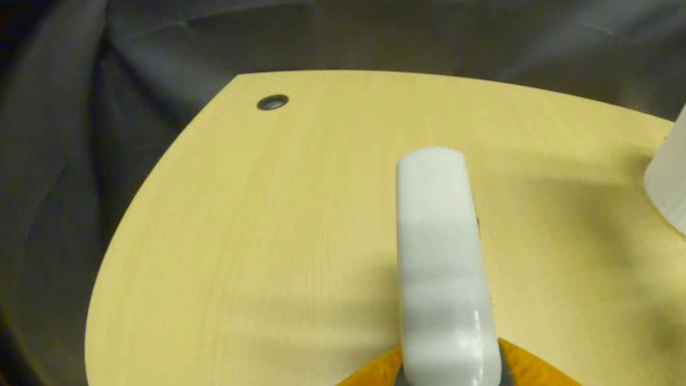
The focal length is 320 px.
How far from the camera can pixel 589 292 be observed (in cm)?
22.9

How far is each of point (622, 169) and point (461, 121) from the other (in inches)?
12.12

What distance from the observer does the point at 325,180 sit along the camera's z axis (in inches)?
15.04

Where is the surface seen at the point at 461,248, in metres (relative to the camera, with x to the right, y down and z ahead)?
(0.048, 0.027, 0.119)

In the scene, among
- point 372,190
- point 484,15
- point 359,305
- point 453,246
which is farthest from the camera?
point 484,15

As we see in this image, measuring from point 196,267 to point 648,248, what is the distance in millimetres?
558

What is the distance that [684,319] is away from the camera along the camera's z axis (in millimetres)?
163

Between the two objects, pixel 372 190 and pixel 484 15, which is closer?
pixel 372 190

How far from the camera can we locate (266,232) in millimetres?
330

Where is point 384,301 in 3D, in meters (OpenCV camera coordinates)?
(0.032, 0.110, 0.260)

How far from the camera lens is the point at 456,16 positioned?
51.6cm

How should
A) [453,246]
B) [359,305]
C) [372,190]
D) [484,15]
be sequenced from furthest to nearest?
[484,15] → [372,190] → [359,305] → [453,246]

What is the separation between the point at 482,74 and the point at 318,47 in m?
0.376

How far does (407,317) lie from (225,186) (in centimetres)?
33.7

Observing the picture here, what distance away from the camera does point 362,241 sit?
31.0 cm

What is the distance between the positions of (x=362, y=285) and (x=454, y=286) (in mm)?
174

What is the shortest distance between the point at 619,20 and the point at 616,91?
24.1 cm

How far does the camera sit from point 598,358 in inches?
6.90

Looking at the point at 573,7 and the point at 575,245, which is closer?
the point at 575,245

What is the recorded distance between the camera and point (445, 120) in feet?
1.545

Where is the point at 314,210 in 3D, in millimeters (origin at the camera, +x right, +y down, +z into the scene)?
(-33, 22, 347)

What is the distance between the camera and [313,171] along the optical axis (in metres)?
0.395

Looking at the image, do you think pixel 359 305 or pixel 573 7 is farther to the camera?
pixel 573 7
